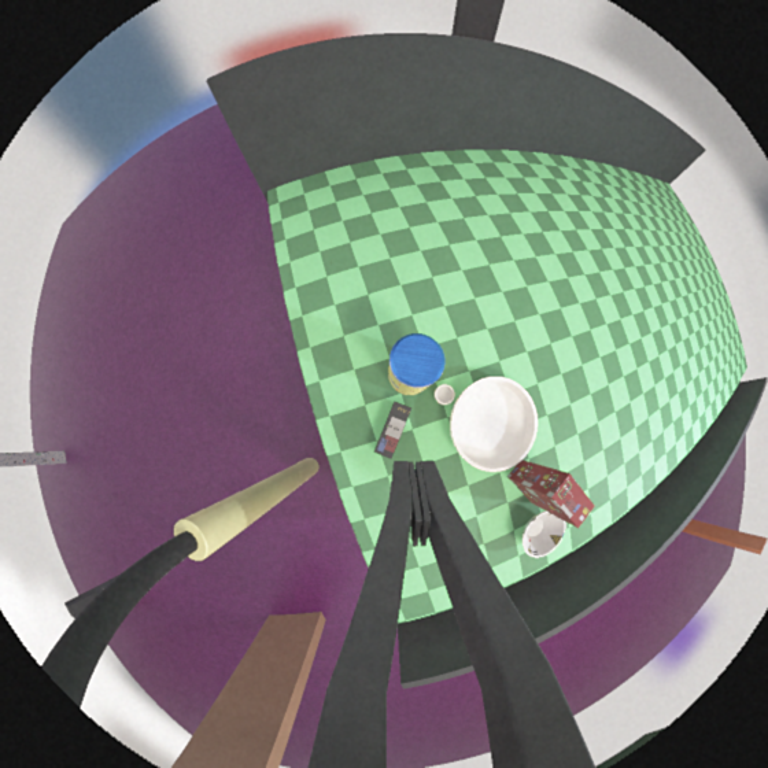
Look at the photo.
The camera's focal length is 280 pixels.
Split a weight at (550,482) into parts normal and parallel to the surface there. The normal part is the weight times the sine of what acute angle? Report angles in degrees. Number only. 0
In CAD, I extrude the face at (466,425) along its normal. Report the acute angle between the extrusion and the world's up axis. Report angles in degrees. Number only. 0
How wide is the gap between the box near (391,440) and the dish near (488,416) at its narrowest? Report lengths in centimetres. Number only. 6.2
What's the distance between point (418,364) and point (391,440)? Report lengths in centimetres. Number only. 14.1
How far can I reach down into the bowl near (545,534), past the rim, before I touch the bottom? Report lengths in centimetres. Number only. 3.8
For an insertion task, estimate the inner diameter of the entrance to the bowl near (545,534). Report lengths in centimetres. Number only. 8.3
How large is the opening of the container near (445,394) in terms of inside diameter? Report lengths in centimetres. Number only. 2.7
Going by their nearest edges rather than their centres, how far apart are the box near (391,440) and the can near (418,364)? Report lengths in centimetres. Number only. 1.6
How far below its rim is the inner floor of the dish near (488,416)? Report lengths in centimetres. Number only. 2.5
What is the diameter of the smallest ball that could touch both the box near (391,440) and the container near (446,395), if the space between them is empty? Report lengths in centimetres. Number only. 4.1
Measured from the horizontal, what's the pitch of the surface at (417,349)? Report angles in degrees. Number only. 0
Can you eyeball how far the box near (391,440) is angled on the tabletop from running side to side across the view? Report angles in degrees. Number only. 68
